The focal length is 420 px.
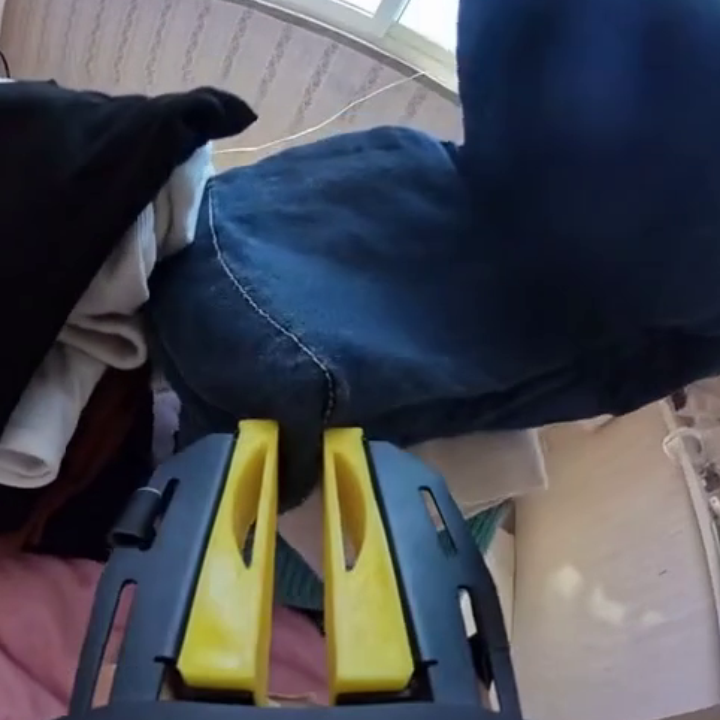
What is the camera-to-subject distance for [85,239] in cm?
18.6

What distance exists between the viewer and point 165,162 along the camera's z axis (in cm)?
19.9

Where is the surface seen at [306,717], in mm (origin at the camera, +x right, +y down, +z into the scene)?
(-6, 48, 43)

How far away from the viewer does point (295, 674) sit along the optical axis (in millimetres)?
290

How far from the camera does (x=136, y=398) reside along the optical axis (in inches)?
11.11

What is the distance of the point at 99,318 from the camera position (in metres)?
0.226

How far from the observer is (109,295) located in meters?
0.210

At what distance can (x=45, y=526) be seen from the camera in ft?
0.775

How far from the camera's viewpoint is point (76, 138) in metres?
0.184

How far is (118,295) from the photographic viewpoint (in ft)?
0.694
